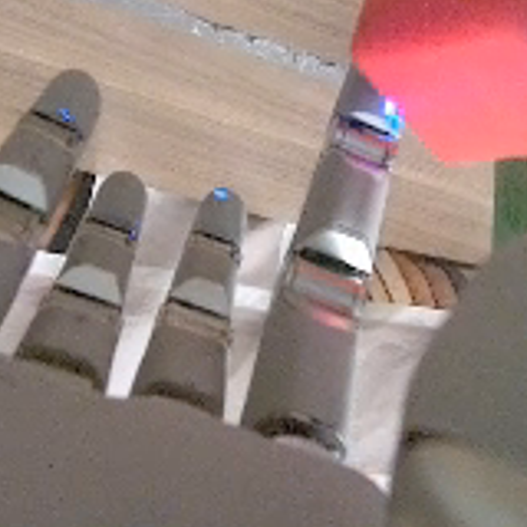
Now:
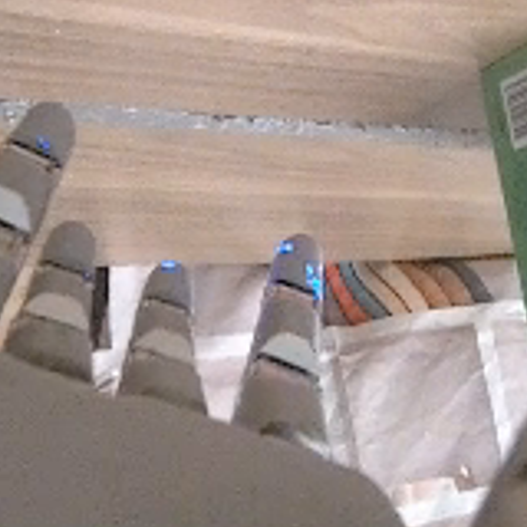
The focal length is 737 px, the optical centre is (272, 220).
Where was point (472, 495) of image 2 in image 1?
hidden
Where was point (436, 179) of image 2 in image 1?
[439, 163]
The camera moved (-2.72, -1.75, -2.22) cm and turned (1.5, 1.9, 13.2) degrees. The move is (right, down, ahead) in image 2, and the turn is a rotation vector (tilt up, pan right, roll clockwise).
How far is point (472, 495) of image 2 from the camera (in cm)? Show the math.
Same point in image 1: hidden, so can't triangulate
Estimated depth ~ 64.1 cm
